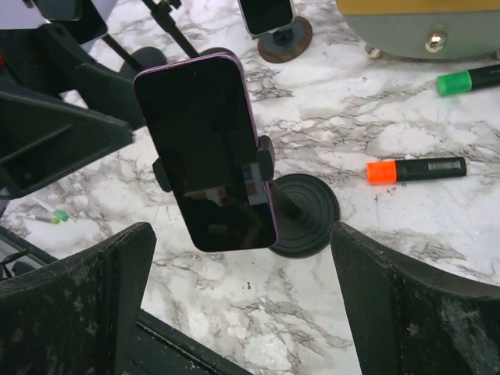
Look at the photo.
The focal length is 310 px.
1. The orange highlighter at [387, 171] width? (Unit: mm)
24mm.
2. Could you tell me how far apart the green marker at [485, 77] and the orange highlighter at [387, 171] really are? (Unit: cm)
16.0cm.
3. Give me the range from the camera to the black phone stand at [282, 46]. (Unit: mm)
496mm.
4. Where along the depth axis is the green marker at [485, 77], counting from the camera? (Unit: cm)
35.9cm.
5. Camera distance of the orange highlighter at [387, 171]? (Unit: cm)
36.5cm.
